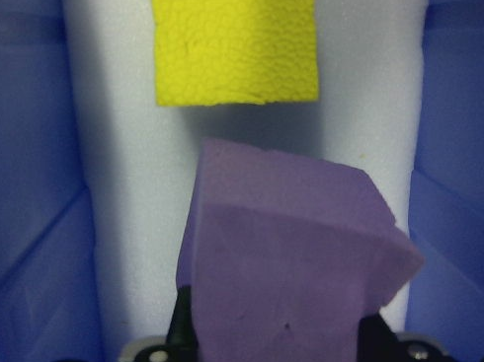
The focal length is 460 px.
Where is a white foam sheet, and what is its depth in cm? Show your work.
Position in the image: (139, 145)
Edge pixels: (81, 135), (416, 127)
Apparent span = √((416 − 81)² + (135 − 127)²) = 335 px
Physical span ≈ 16.8 cm
Distance from the camera = focal length × physical span ÷ apparent span = 460 × 16.8 ÷ 335 = 23.1 cm
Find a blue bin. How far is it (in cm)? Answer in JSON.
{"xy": [4, 210], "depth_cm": 15.5}
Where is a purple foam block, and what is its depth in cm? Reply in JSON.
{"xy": [293, 253], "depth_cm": 12.6}
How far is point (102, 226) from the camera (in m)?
0.236
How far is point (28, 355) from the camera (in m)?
0.166
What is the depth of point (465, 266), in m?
0.197
